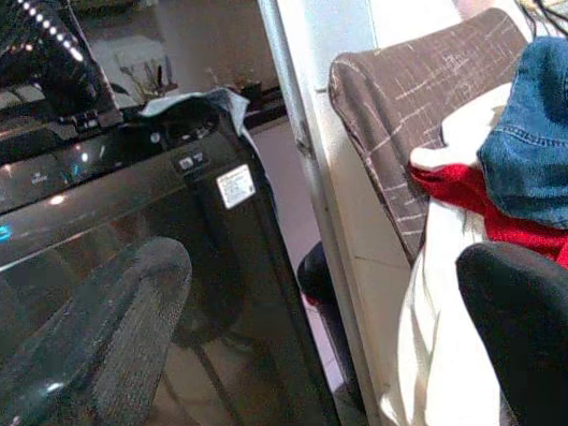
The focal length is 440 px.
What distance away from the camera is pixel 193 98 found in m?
0.729

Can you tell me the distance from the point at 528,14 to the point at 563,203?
523 millimetres

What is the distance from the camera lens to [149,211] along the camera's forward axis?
0.575 meters

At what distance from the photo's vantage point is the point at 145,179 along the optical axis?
0.573m

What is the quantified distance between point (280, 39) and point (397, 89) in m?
0.256

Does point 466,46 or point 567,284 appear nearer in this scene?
point 567,284

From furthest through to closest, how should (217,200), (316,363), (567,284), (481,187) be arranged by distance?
1. (316,363)
2. (217,200)
3. (481,187)
4. (567,284)

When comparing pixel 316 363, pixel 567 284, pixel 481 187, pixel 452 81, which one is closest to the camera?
pixel 567 284

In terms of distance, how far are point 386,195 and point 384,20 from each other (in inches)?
9.41

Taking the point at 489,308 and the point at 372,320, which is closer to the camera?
the point at 489,308

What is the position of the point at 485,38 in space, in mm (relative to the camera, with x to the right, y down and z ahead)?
(254, -221, 546)

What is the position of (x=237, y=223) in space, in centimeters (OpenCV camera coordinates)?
(-7.1, 1.7, 67.5)

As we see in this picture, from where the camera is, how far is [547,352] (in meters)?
0.072

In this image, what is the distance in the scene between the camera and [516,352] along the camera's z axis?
0.265ft

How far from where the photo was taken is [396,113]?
1.389ft

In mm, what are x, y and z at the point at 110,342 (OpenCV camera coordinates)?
(-26, 19, 65)

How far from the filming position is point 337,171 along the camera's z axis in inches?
25.72

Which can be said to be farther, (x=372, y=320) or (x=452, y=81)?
(x=372, y=320)

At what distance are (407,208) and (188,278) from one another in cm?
34.8

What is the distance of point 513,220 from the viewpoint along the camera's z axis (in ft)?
1.174

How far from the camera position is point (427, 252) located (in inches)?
15.55

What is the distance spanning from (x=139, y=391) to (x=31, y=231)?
0.487 meters
